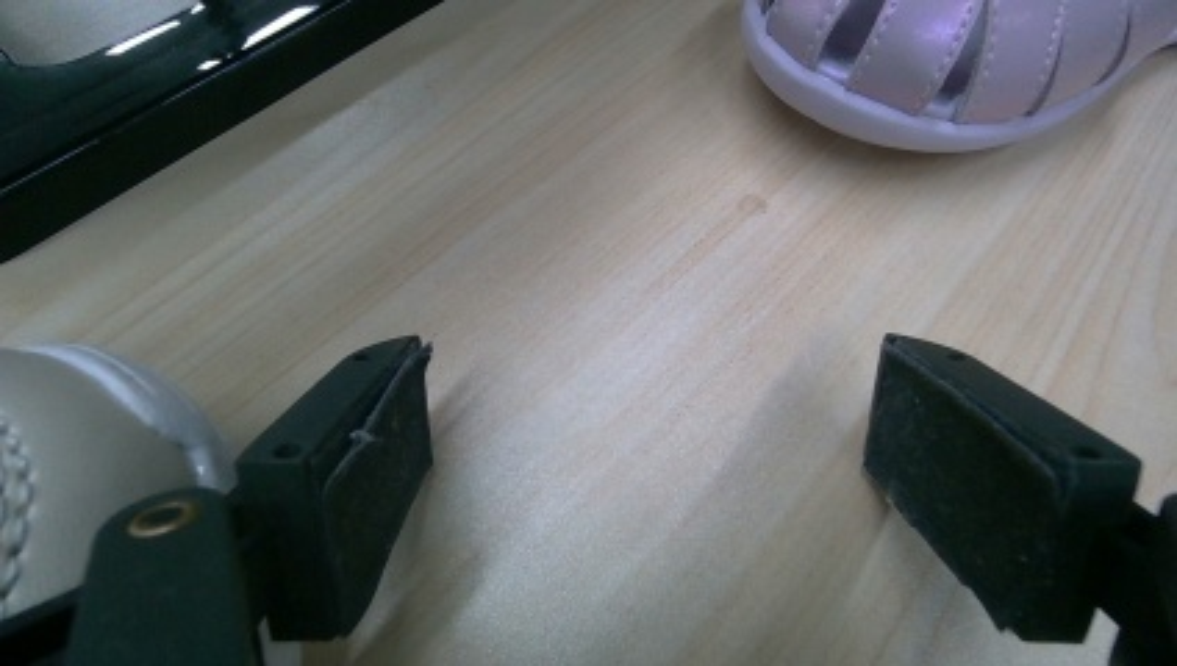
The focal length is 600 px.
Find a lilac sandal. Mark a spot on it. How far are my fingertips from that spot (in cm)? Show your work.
Where the fingertips would meet: pixel (640, 373), depth ≈ 11.4 cm
Lilac sandal: pixel (925, 76), depth ≈ 11.0 cm
Forward = object depth - fingertip depth = 11.0 - 11.4 = -0.4 cm
Right of the fingertips ≈ 5.2 cm
Down from the fingertips ≈ -5.5 cm
Straight-line distance = √(forward² + right² + down²) = √((-0.4)² + 5.2² + (-5.5)²) = 7.6 cm
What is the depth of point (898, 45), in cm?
10.9
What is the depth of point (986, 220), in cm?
12.8
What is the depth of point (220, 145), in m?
0.140
